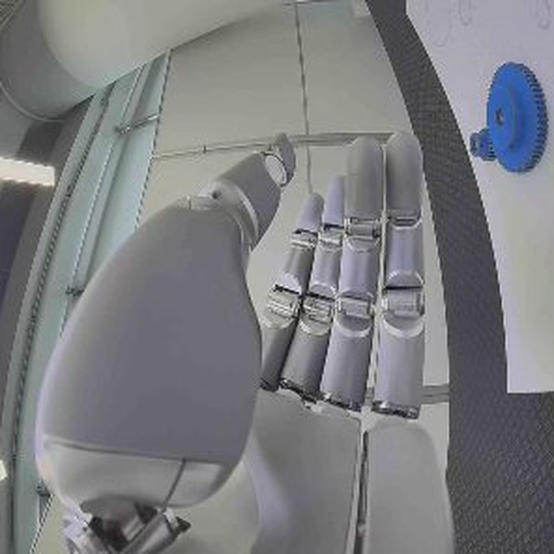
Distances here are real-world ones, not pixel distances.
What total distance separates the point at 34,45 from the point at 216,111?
1365 mm

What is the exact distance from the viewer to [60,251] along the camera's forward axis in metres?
1.359

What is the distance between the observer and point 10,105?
3.367 ft

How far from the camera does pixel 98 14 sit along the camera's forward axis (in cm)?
88.4

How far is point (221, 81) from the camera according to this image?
1446mm

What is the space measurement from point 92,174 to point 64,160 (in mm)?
260

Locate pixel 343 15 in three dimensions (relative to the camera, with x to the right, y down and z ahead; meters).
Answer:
(0.509, -1.342, 1.323)

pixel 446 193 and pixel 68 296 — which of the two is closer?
pixel 446 193

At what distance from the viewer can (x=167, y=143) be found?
147.5cm

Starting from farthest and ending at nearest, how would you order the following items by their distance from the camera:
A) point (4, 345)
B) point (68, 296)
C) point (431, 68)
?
point (68, 296) → point (4, 345) → point (431, 68)

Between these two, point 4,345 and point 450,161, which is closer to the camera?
point 450,161

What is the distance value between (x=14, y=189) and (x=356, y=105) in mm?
2390

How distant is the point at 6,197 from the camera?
112.6 centimetres

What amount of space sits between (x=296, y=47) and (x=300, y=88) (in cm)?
29.4

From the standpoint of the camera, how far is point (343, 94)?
1250 millimetres

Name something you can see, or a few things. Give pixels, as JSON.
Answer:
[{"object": "blue gear", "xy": [513, 118]}]

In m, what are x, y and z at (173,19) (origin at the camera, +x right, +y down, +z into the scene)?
(-0.531, -1.150, 1.041)

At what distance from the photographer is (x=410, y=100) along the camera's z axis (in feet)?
1.094
